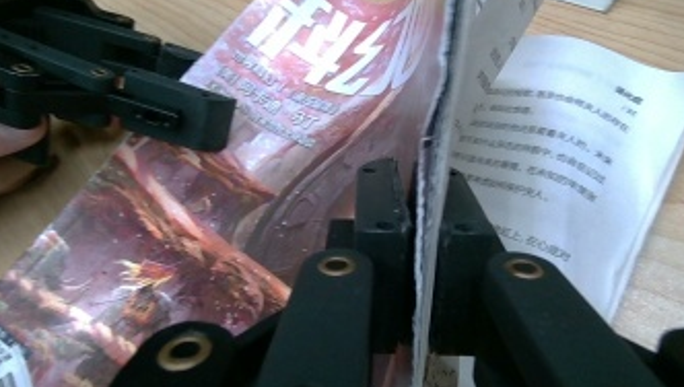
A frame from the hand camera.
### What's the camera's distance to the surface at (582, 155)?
156 mm

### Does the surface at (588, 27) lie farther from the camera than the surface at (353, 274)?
Yes

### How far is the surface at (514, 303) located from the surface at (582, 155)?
114 mm

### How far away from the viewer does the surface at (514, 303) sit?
64 mm

